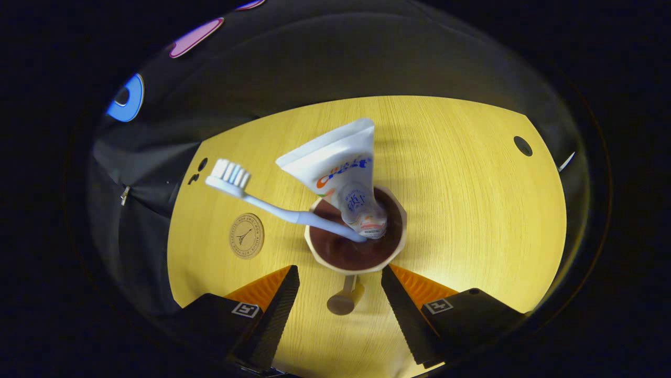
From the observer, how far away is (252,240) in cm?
24.9

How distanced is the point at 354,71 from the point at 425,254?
33.6cm

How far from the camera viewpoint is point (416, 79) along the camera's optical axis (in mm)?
215

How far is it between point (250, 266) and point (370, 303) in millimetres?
199

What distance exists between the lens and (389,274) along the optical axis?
0.119 m

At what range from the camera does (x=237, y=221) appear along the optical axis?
0.275m

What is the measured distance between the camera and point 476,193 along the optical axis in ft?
0.576

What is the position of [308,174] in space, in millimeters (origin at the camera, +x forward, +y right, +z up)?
(77, -13, 10)

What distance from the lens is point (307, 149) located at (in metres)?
0.072

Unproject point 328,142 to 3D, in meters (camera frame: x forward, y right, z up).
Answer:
(0.070, -0.003, 0.025)

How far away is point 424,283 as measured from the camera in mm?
93

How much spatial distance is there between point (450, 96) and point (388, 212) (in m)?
0.343

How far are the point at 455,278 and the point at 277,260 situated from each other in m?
0.253

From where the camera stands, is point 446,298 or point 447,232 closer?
point 446,298

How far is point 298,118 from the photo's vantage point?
330 mm

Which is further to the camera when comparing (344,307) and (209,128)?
(209,128)

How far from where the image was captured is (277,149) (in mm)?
312

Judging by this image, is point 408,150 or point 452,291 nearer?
point 452,291

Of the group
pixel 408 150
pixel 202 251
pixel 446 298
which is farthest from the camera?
pixel 202 251

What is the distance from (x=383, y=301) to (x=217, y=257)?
1.041 feet

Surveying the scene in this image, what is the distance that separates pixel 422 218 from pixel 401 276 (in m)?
0.107

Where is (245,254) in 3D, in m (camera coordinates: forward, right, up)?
(0.244, -0.156, -0.120)

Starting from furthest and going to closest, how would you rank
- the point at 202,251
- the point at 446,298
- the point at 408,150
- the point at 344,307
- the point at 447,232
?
the point at 202,251
the point at 408,150
the point at 447,232
the point at 344,307
the point at 446,298
